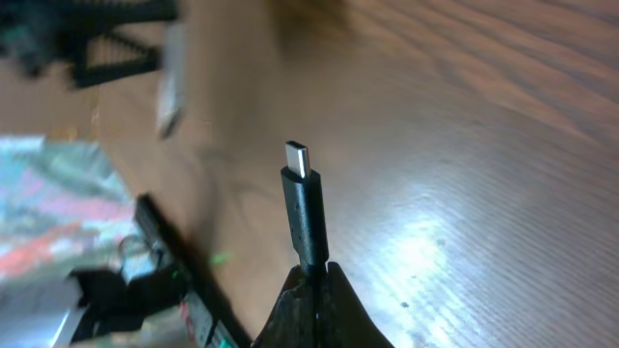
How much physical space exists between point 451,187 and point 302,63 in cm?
18.5

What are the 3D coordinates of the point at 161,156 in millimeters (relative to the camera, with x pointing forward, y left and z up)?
(551, 256, 29)

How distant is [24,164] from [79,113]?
18.1 cm

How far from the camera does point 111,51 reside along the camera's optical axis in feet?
0.875

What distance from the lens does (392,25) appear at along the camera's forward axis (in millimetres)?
250

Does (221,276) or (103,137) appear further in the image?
(103,137)

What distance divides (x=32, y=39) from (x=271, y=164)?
0.737 ft

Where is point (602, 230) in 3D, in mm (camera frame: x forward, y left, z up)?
(177, -168, -33)

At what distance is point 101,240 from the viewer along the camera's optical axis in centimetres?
102.5

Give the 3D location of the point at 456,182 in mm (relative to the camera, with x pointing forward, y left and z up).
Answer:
(228, -109, -7)

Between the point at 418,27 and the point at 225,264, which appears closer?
the point at 418,27

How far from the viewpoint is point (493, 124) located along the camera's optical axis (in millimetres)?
209

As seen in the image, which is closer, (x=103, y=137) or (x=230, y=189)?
(x=230, y=189)

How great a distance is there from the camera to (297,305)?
0.068 meters

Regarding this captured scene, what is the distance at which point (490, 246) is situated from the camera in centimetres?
21.5

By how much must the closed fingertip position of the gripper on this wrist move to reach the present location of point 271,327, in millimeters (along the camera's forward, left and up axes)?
(-32, 7, 4)

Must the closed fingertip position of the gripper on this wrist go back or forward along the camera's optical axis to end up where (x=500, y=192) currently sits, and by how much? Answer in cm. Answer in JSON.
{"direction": "forward", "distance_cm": 11.4}

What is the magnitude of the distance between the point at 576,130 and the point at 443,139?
0.075 m

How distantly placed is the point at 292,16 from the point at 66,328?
0.422m

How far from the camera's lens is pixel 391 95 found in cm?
25.6

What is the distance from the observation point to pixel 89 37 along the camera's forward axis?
256 mm

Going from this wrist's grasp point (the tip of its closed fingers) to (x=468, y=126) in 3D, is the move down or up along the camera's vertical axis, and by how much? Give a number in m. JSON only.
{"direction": "up", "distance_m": 0.067}

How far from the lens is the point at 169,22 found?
0.706ft

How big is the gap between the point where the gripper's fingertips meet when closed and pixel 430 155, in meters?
0.179

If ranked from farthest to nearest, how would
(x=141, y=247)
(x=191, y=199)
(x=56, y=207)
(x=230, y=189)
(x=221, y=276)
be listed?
(x=56, y=207) > (x=141, y=247) > (x=191, y=199) > (x=221, y=276) > (x=230, y=189)

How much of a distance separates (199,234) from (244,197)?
0.444 ft

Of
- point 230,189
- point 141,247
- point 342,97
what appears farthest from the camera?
point 141,247
